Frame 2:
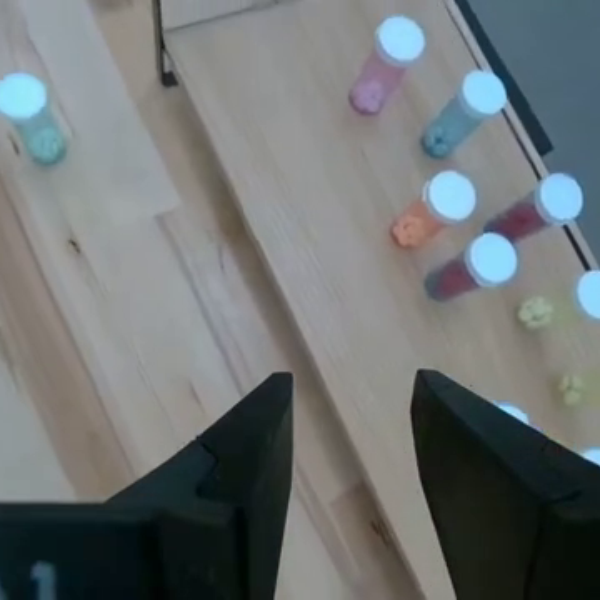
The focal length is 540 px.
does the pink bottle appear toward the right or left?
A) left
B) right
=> B) right
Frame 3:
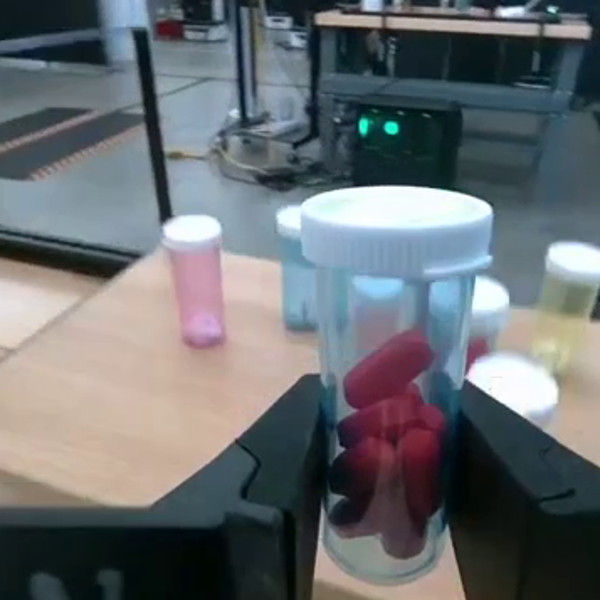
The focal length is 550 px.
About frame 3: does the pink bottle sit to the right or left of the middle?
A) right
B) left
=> B) left
